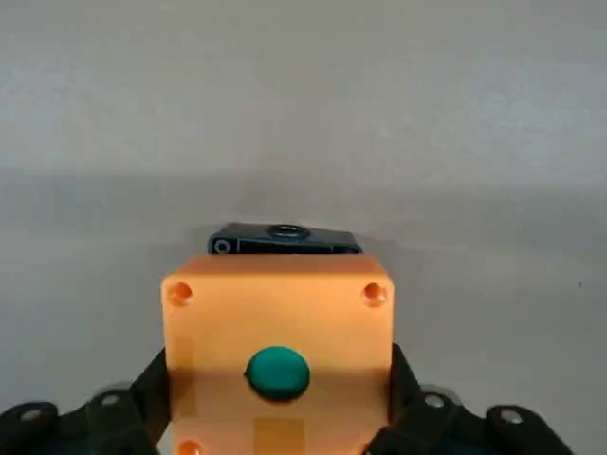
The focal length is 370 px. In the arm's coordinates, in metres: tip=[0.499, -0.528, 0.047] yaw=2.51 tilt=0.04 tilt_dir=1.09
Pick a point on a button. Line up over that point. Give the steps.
Button: at (277, 373)
Spot straight below the gripper: (285, 351)
Error right in the picture: about -0.001 m
Error up in the picture: about 0.008 m, after correcting for the viewing angle (in raw pixels, the point is below the landing spot)
Picture right, in the arm's axes = (cos(yaw), sin(yaw)) = (cos(2.51), sin(2.51)) = (-0.807, 0.590)
Picture up, in the arm's axes = (-sin(yaw), cos(yaw)) = (-0.590, -0.807)
Move = error right * picture right + error up * picture up = -0.001 * (-0.807, 0.590) + 0.008 * (-0.590, -0.807) = (-0.004, -0.007) m
Goal = tip + move = (0.499, -0.528) + (-0.004, -0.007) = (0.495, -0.535) m
Distance to move = sqrt((-0.004)^2 + (-0.007)^2) = 0.008 m
Already lined up (within 0.02 m)? 0.008 < 0.02, so yes
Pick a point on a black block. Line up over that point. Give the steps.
Black block: at (285, 239)
Spot straight below the gripper: (285, 351)
Error right in the picture: about -0.001 m
Error up in the picture: about 0.045 m
Picture right, in the arm's axes = (cos(yaw), sin(yaw)) = (cos(2.51), sin(2.51)) = (-0.807, 0.590)
Picture up, in the arm's axes = (-sin(yaw), cos(yaw)) = (-0.590, -0.807)
Move = error right * picture right + error up * picture up = -0.001 * (-0.807, 0.590) + 0.045 * (-0.590, -0.807) = (-0.026, -0.037) m
Goal = tip + move = (0.499, -0.528) + (-0.026, -0.037) = (0.473, -0.565) m
Distance to move = sqrt((-0.026)^2 + (-0.037)^2) = 0.045 m
Already lined up (within 0.02 m)? 0.045 >= 0.02, so no
